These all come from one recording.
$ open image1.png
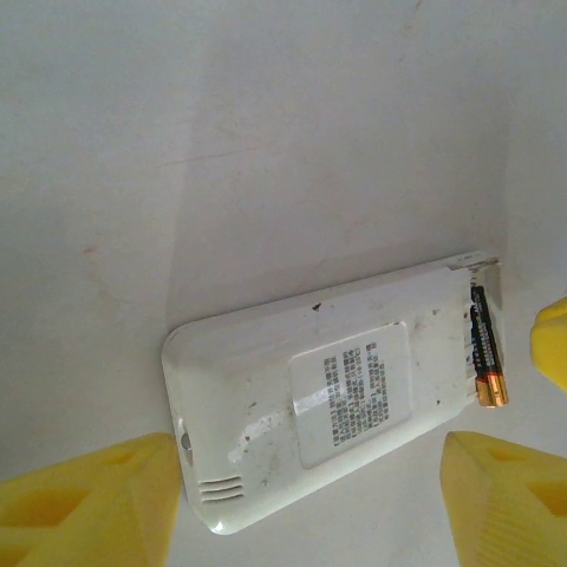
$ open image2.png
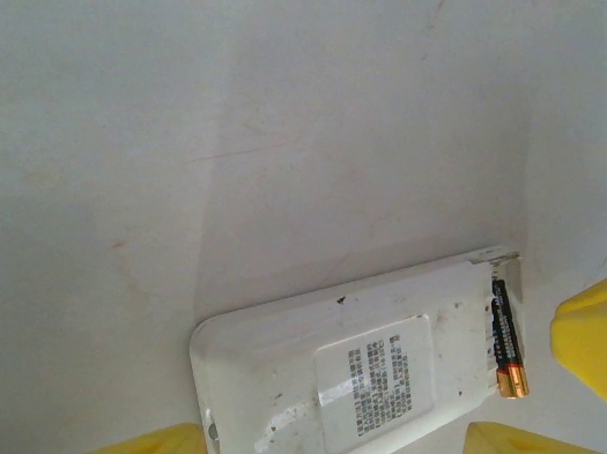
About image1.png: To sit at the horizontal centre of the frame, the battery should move left.
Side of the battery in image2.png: right.
